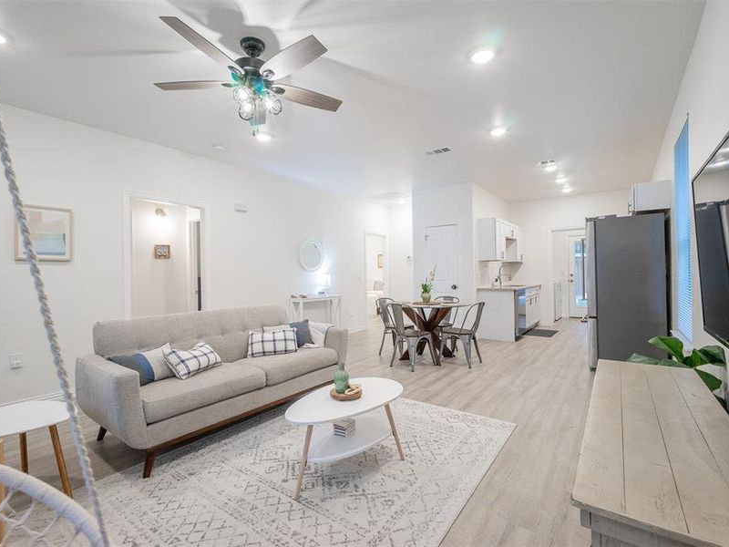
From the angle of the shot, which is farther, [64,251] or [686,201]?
[64,251]

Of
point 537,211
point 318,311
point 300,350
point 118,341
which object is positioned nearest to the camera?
point 118,341

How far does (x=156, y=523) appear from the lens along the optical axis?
1.78m

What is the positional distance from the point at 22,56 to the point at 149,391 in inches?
101

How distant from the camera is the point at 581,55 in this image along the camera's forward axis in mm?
2558

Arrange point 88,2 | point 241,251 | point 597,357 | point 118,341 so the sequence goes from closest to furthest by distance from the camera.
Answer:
point 88,2 < point 118,341 < point 597,357 < point 241,251

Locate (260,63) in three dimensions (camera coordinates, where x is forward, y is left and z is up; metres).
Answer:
(2.36, 0.70, 1.40)

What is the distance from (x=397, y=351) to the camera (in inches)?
206

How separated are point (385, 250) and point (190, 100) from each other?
223 inches

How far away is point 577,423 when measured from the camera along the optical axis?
2.75 meters

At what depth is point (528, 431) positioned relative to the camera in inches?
104

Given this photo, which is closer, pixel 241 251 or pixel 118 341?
pixel 118 341

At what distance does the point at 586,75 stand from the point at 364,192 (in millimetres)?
4534

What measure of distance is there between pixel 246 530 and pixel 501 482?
1.42 metres

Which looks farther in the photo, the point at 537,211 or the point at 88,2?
the point at 537,211

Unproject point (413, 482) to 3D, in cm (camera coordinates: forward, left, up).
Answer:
(206, -29, -123)

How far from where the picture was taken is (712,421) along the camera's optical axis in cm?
134

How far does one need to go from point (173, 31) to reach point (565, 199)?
7.61 m

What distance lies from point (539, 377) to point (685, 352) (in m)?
1.33

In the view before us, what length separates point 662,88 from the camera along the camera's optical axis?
306 cm

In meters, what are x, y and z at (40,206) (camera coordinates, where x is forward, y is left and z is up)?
(3.40, 3.10, 0.64)

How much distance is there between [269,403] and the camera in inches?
111

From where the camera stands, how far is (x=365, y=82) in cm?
290
